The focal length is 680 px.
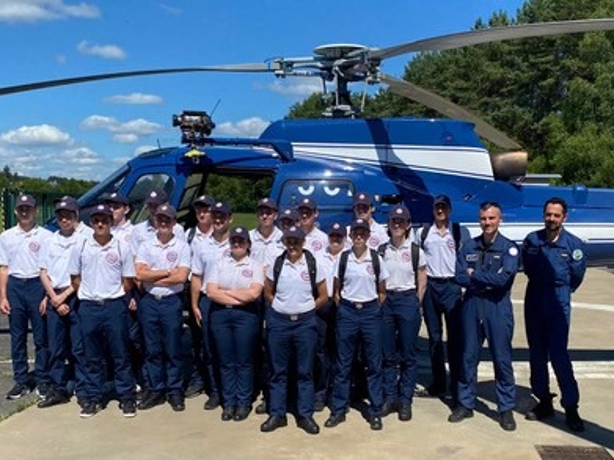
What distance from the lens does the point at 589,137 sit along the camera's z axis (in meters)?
29.0

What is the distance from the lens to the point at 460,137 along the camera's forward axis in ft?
23.2

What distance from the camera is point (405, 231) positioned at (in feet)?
17.9

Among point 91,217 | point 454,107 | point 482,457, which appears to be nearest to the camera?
point 482,457

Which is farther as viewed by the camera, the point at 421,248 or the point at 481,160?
the point at 481,160

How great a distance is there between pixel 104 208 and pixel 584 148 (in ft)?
88.6

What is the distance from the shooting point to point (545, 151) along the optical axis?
36630 mm

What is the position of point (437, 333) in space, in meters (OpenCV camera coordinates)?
(1.13, 0.90, 5.83)

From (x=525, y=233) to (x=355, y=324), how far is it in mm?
2716

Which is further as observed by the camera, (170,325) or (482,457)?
(170,325)

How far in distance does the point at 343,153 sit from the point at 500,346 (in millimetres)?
2829

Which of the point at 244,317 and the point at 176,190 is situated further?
the point at 176,190

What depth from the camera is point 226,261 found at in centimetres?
523

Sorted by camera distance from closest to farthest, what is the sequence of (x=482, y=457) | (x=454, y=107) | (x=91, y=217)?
(x=482, y=457) → (x=91, y=217) → (x=454, y=107)

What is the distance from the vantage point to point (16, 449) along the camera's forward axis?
190 inches

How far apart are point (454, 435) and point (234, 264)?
2.11 metres

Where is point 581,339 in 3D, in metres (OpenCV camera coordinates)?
(3.58, 1.43, 8.64)

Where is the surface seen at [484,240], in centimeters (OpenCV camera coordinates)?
(141, 9, 531)

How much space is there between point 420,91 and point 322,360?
110 inches

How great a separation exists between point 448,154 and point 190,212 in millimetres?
2864

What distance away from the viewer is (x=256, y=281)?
17.1 ft

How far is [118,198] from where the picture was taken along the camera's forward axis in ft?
20.1

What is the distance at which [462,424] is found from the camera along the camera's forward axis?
5302 mm
